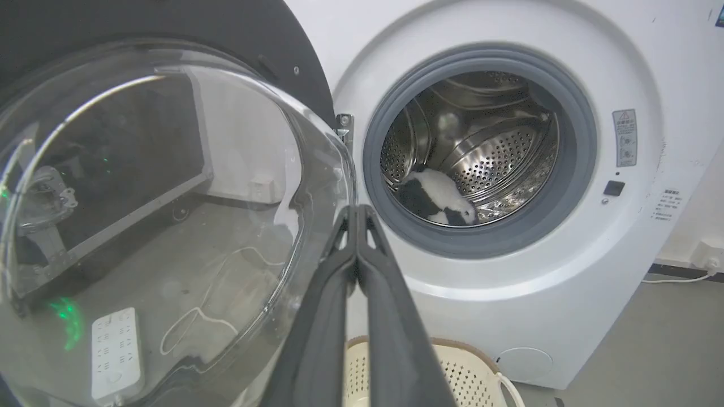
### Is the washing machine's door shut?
No, the door is swung open.

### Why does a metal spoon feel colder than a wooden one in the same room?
Metal conducts heat away from your hand faster than wood does.

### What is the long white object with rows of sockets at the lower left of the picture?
It looks like a white power strip.

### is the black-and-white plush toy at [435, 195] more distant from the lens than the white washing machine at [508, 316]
yes

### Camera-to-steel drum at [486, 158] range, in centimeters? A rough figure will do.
74 cm

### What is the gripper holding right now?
Nothing

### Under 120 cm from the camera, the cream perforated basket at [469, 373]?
yes

